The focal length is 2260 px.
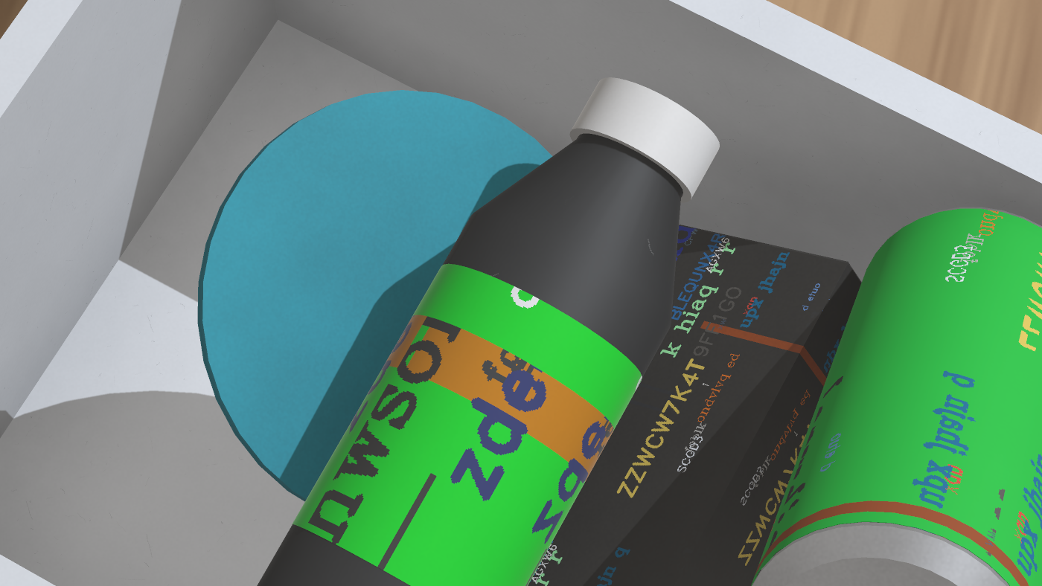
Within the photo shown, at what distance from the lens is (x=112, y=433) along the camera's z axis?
0.591 m

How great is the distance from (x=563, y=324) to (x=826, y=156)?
0.345 ft

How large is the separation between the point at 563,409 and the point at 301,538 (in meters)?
0.059

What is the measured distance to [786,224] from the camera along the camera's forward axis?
0.578m

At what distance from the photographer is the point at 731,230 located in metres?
0.599

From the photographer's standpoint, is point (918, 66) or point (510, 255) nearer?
point (510, 255)

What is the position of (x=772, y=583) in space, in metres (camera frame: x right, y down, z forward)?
(0.045, 0.052, 0.403)

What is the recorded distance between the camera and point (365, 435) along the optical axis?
1.514 feet

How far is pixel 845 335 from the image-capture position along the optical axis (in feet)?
1.565

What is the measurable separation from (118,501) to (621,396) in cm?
17.2

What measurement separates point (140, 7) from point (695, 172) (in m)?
0.145

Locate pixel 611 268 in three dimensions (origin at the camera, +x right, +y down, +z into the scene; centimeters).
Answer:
(1.8, -0.5, 46.2)

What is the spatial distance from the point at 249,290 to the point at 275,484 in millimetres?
111

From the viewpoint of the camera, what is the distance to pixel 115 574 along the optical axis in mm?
577

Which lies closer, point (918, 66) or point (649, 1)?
point (649, 1)

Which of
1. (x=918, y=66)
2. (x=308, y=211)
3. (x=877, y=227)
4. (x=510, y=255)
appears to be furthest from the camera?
(x=918, y=66)

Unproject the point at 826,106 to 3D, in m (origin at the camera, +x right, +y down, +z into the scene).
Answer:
(0.069, -0.042, 0.511)

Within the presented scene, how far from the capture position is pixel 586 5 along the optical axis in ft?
1.735

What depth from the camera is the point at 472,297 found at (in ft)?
1.517

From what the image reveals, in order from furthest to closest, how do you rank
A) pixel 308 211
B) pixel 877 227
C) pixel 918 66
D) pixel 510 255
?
pixel 918 66 > pixel 877 227 > pixel 308 211 > pixel 510 255

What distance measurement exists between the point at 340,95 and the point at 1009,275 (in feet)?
0.728

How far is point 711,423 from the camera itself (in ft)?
1.652

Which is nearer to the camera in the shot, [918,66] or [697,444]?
[697,444]
